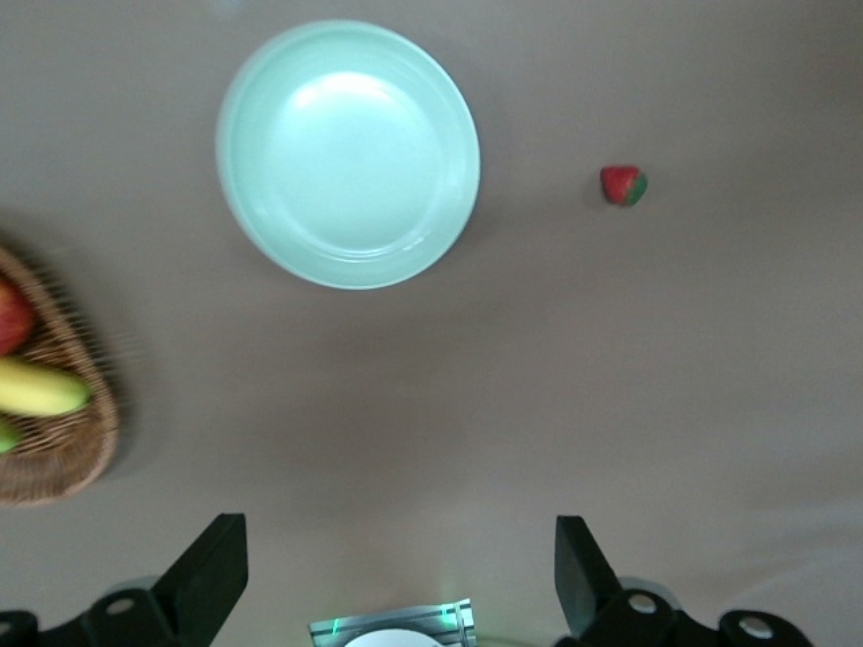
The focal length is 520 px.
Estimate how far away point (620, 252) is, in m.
0.46
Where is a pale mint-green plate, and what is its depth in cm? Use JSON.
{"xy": [348, 147], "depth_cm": 41.3}
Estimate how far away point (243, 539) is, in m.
0.15
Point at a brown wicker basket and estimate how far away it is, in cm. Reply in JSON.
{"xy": [61, 454], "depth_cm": 50.1}
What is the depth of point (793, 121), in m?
0.43
